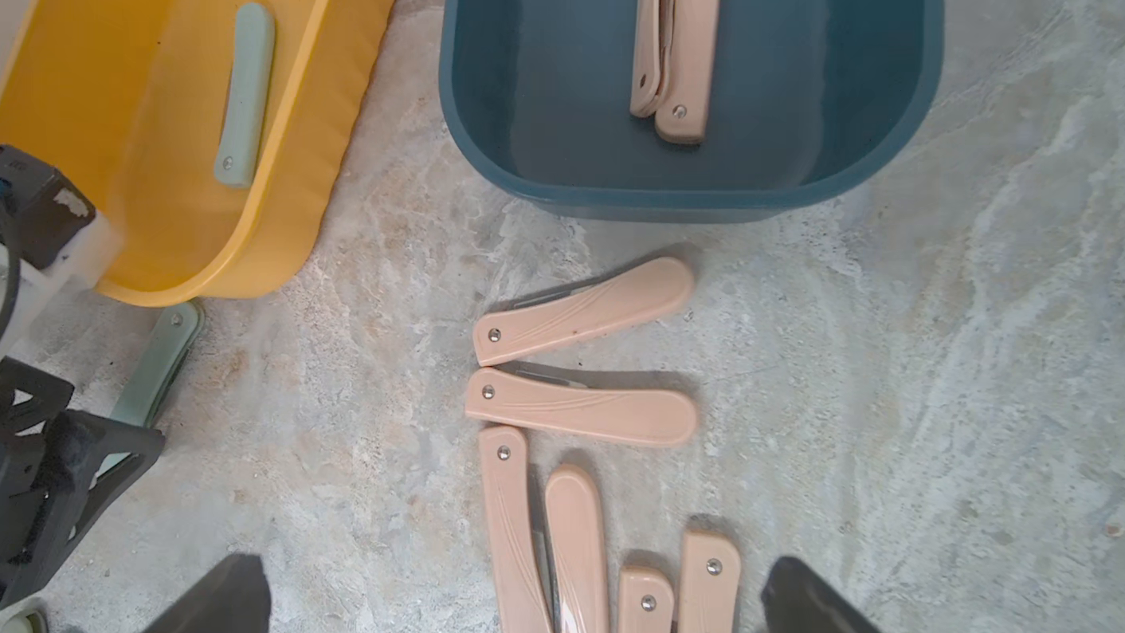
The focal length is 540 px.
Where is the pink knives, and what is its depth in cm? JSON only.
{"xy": [582, 411], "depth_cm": 23.2}
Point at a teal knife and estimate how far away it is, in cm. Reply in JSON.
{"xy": [162, 355], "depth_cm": 29.3}
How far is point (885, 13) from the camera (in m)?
0.19
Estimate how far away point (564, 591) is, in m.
0.22
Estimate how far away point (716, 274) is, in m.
0.24
